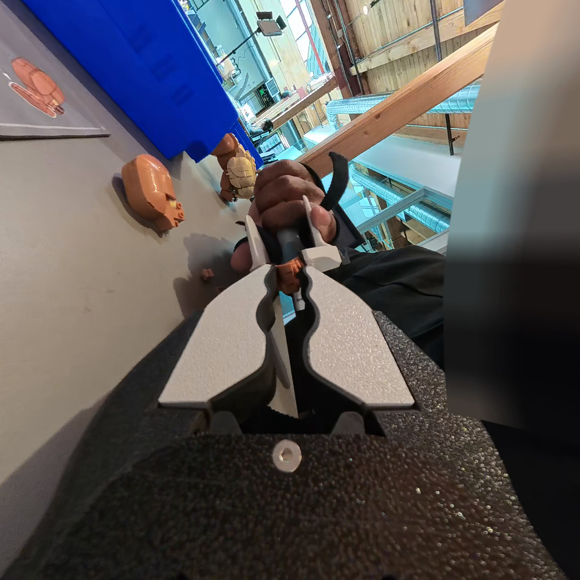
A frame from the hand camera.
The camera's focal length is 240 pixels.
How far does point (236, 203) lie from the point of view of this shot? 19.9 in
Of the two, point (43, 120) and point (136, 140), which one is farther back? Point (136, 140)
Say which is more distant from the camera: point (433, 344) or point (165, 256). Point (433, 344)
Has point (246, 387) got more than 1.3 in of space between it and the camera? Yes
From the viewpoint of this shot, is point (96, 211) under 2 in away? No
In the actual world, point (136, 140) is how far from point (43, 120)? 4.5 in
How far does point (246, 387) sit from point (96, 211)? 6.3 in
